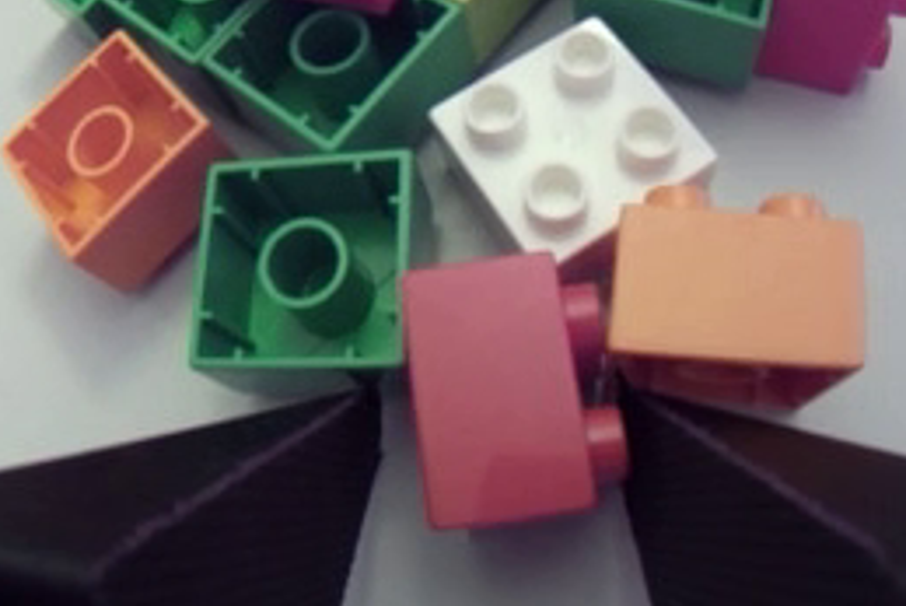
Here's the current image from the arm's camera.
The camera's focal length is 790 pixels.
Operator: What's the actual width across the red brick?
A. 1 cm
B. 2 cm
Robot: B
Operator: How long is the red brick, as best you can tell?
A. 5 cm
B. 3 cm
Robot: B
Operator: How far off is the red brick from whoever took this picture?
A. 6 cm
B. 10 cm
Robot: B
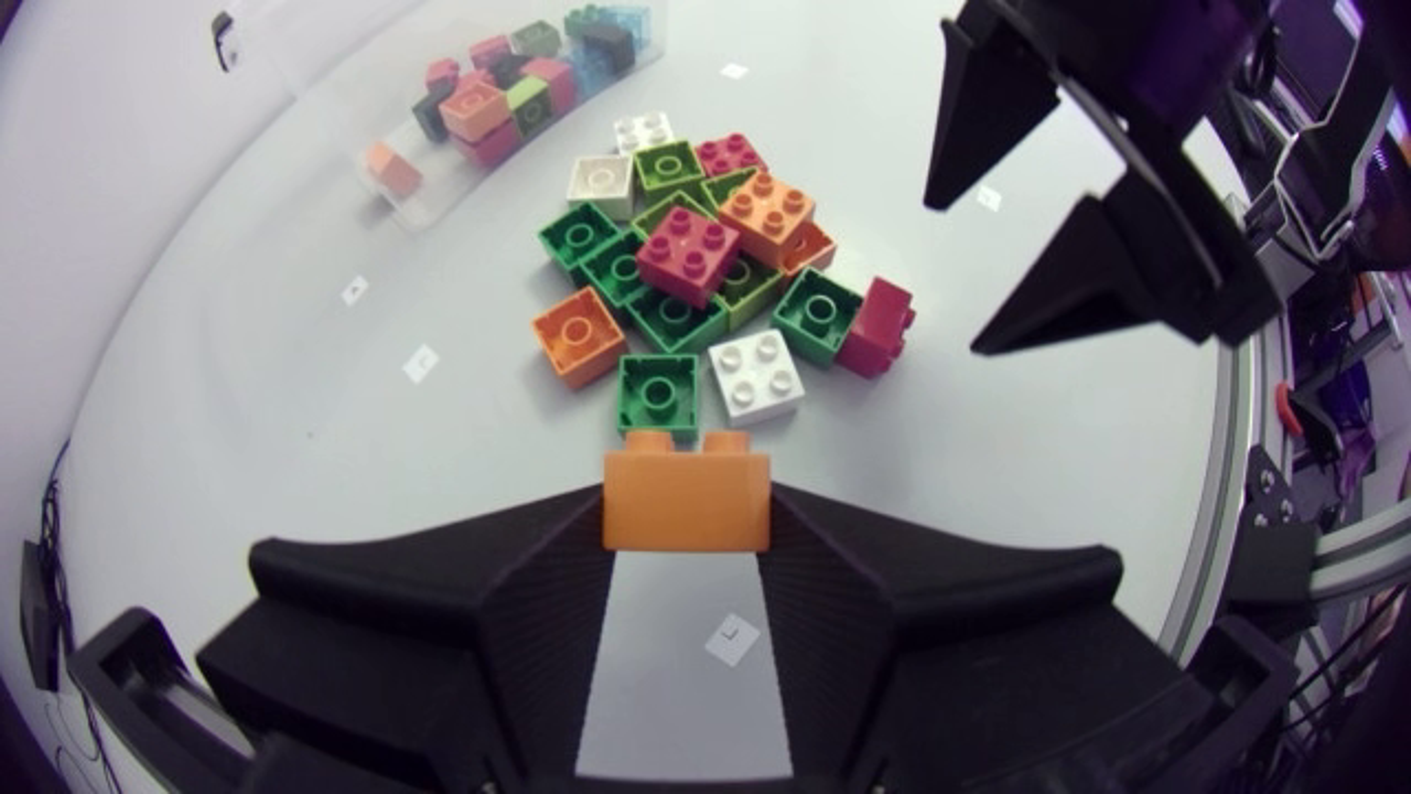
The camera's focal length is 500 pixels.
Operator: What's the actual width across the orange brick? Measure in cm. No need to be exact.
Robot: 2 cm
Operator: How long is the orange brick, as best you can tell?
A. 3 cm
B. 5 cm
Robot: A
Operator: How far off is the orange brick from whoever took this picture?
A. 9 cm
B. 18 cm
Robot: A
